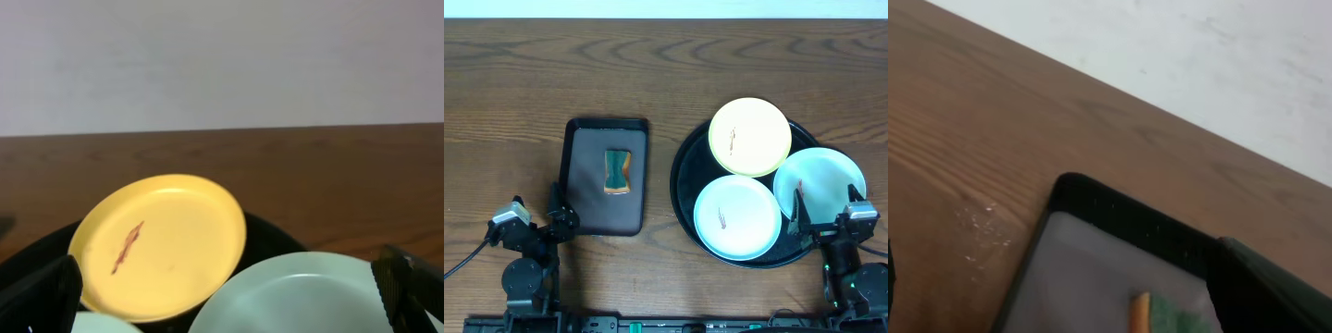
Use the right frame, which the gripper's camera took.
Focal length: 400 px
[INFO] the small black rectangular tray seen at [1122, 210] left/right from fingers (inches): right by 2.4
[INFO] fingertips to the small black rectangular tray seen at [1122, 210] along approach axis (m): 0.205
